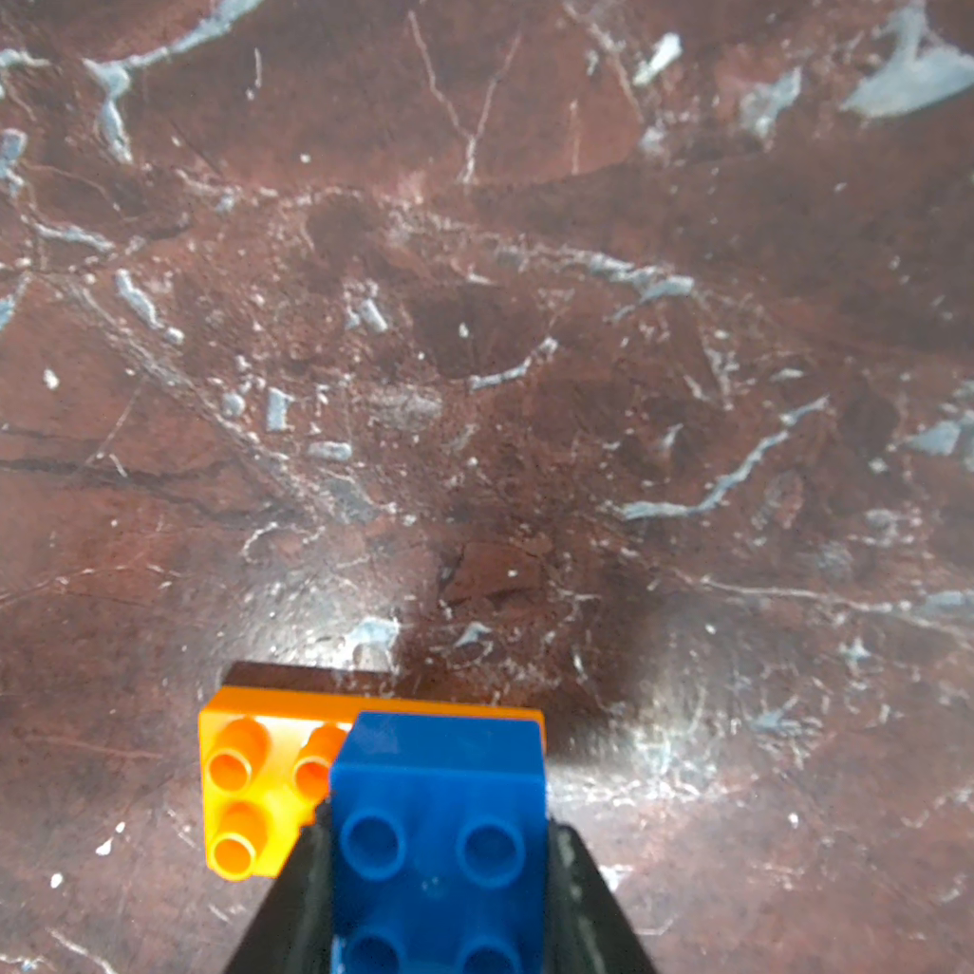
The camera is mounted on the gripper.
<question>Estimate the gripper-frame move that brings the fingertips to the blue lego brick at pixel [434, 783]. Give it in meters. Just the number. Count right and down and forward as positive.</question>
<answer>[-0.001, -0.011, +0.003]</answer>
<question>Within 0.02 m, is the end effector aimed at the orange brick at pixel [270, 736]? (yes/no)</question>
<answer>no</answer>
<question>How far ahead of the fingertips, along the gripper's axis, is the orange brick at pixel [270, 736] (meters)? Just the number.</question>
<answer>0.023</answer>
